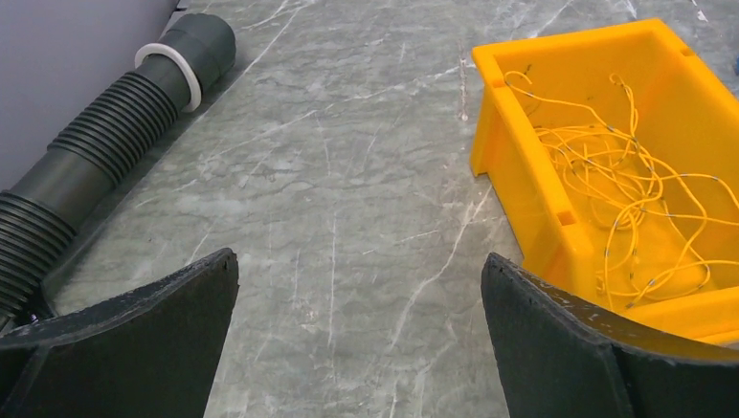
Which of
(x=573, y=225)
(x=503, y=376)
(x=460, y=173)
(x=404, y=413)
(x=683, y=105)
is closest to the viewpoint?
(x=503, y=376)

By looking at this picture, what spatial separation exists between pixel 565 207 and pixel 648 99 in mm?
136

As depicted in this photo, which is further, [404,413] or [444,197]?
[444,197]

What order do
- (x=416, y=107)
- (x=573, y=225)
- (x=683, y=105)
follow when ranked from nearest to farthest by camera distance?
(x=573, y=225), (x=683, y=105), (x=416, y=107)

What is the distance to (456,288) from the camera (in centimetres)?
24.3

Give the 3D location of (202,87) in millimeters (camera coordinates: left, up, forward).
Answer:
(133, 96, 329)

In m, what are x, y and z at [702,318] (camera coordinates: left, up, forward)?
(-0.151, -0.050, 0.183)

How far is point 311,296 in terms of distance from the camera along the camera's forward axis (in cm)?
24.7

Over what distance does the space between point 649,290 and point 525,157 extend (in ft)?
0.369

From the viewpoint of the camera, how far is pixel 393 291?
0.802 feet

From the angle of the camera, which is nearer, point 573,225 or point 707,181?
point 573,225

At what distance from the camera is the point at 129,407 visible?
0.085 metres

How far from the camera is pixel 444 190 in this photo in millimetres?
282

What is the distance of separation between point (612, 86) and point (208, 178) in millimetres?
288

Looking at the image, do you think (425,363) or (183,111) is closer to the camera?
(425,363)

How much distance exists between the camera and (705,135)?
0.716ft

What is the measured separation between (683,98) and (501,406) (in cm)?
19.7

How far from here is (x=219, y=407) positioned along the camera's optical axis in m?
0.216

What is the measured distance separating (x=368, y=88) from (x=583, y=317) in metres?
0.291

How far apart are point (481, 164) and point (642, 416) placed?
0.226 meters

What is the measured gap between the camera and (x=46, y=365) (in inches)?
2.49

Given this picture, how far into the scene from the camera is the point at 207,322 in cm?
12.2

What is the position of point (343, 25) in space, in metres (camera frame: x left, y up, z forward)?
(0.025, 0.178, 0.399)
